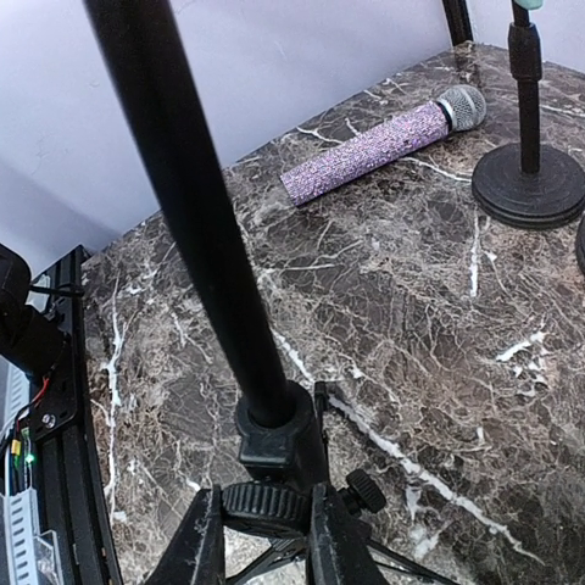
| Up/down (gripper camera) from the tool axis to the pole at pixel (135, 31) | up |
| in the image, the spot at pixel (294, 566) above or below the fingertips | below |
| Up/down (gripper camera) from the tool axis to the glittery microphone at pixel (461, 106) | up |
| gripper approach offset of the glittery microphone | 35cm |
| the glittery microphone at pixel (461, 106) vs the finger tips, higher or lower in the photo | higher |
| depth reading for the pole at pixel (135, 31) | 4cm |
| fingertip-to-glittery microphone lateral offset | 20cm to the right |
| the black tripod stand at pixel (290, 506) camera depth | 8cm |
